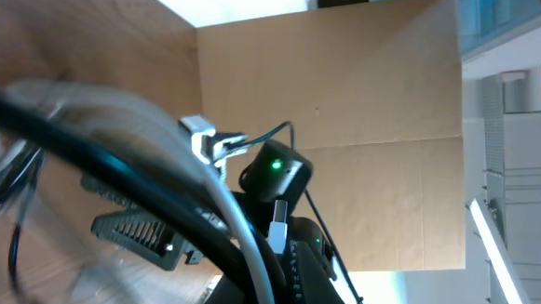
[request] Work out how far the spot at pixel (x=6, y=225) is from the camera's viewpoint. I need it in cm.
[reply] About 36.9 centimetres.
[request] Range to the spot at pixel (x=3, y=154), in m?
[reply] About 0.370 metres.
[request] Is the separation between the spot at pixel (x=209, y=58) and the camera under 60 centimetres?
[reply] No.
